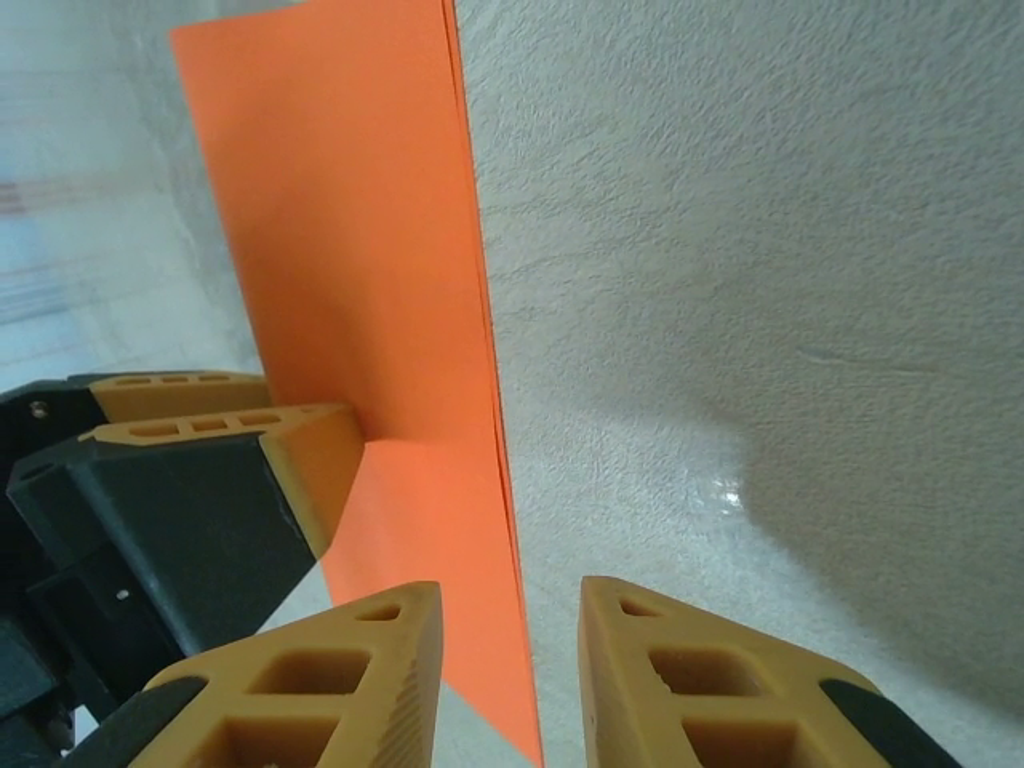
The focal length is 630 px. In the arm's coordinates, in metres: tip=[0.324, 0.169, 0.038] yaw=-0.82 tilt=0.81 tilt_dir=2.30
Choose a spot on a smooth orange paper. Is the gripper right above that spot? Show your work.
Smooth orange paper: pixel (328, 103)
Where the gripper would land: (634, 520)
Offset right in the image ≈ -0.085 m
Offset up in the image ≈ 0.067 m
Image right, in the arm's axes = (cos(yaw), sin(yaw)) = (cos(-0.82), sin(-0.82)) = (0.682, -0.731)
Image up, in the arm's axes = (-sin(yaw), cos(yaw)) = (0.731, 0.682)
Move = offset right * image right + offset up * image up = -0.085 * (0.682, -0.731) + 0.067 * (0.731, 0.682) = (-0.009, 0.108) m
Target = tip + move = (0.324, 0.169) + (-0.009, 0.108) = (0.315, 0.277) m
Distance to move = sqrt((-0.009)^2 + 0.108^2) = 0.108 m
Lined up (within 0.02 m)? 0.108 >= 0.02, so no
